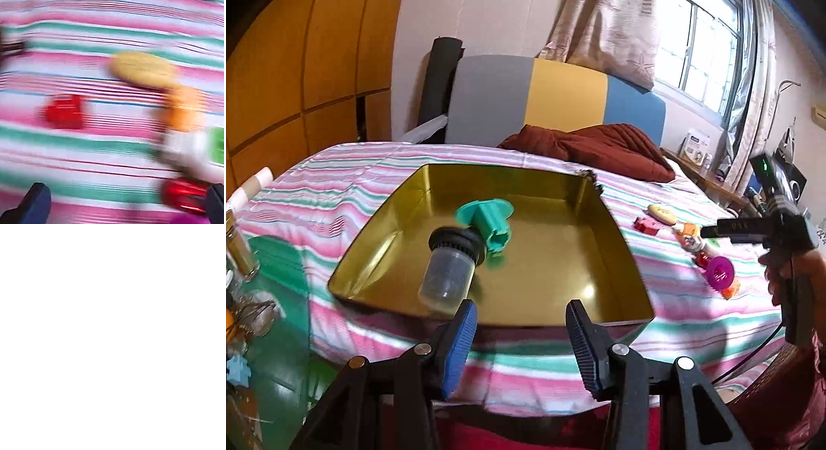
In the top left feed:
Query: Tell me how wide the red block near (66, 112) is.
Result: Looks like 40 millimeters.
